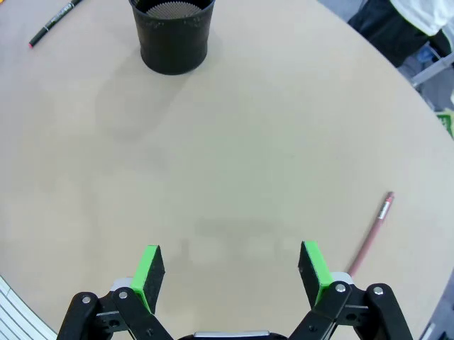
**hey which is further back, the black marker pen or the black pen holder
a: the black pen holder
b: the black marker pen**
b

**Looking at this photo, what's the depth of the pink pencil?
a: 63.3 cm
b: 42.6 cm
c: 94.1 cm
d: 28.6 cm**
d

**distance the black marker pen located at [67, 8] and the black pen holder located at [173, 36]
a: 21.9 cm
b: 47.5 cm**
a

